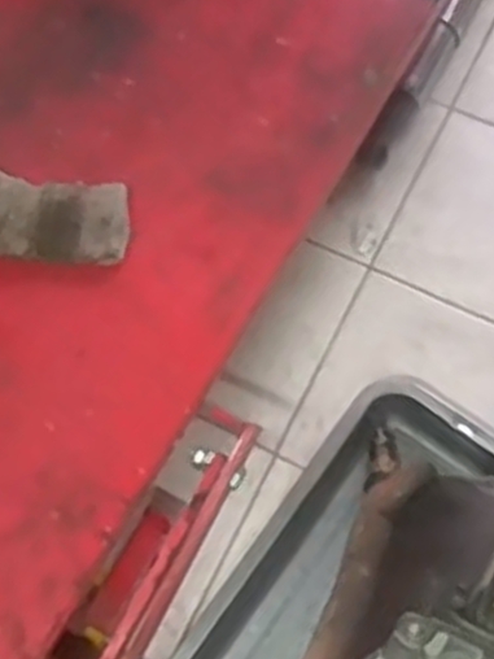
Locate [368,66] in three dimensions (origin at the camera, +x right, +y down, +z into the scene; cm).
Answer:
(10.4, -22.4, 81.6)

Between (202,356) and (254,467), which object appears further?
(254,467)

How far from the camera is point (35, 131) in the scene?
840 millimetres

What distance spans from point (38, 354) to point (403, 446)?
1.091 ft

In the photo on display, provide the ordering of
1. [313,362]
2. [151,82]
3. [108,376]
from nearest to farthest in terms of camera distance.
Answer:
1. [108,376]
2. [151,82]
3. [313,362]

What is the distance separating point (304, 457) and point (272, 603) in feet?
0.406

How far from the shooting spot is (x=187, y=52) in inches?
33.69

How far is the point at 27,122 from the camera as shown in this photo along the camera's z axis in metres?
0.842

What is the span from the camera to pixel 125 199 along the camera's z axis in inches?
30.93

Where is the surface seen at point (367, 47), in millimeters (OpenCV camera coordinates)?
(103, -242, 819)

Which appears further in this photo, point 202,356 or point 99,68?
point 99,68

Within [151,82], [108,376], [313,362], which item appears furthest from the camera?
[313,362]

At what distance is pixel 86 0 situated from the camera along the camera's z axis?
88.1cm

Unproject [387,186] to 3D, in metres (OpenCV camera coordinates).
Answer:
(0.142, -0.145, 0.981)

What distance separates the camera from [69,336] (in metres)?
0.770

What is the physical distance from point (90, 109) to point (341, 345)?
0.321 metres

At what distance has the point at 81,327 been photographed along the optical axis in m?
0.773

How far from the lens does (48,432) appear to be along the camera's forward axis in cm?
74.4

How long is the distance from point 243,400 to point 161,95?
0.931 ft

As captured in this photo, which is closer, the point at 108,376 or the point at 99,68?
the point at 108,376

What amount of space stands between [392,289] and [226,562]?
297 mm

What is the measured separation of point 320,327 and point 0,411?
1.066 feet

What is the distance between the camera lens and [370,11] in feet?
2.712
